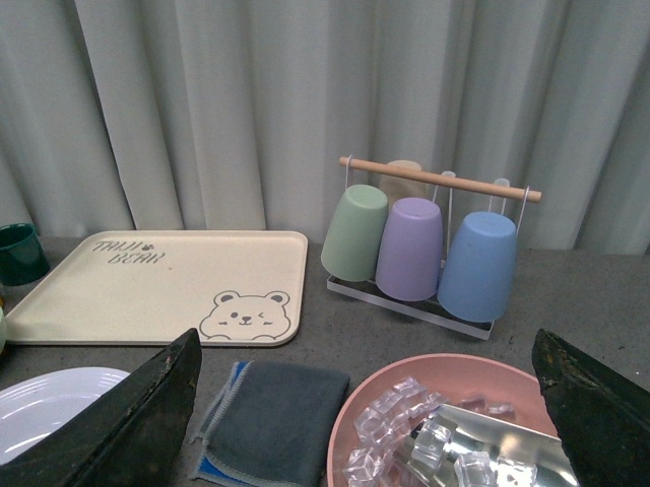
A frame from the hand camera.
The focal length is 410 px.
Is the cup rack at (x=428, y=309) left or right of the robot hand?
Right.
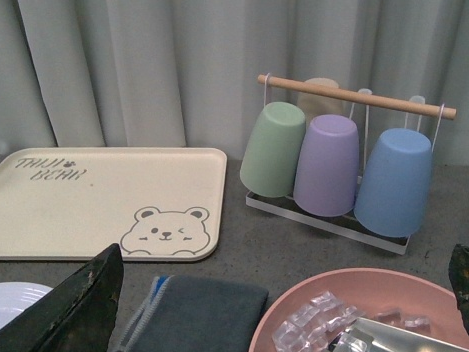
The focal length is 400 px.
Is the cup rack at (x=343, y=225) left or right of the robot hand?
Right.
